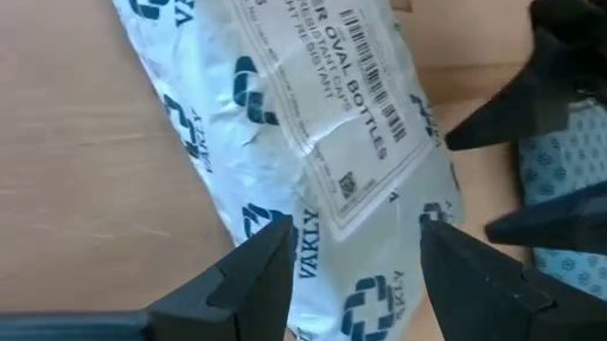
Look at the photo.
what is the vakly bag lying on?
it's lying on a flat brown surface.

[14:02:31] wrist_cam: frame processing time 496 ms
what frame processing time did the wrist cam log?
496 ms

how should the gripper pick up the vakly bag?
pinch it gently across its width

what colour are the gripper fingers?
black

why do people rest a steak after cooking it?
resting helps the meat hold onto its juices when you cut it.

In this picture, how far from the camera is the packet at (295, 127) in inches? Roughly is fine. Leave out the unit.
5

